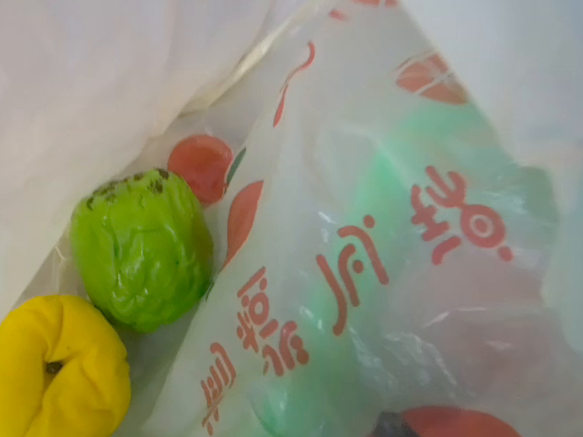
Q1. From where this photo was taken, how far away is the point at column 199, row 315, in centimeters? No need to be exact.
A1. 21 centimeters

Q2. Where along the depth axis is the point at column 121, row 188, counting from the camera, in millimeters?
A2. 212 millimeters

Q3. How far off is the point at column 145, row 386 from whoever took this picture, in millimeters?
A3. 221 millimeters

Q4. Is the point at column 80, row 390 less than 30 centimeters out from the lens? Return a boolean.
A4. true

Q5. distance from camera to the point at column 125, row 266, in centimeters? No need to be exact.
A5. 21 centimeters

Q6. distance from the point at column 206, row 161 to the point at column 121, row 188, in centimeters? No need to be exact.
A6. 7 centimeters

